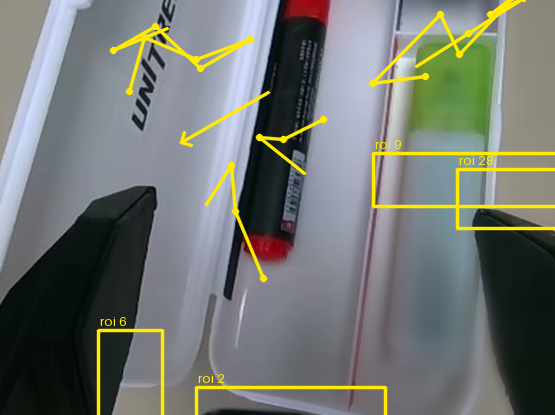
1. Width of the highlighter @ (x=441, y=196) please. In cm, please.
2.7
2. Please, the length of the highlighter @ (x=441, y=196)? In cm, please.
11.9
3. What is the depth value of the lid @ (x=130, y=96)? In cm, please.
16.6
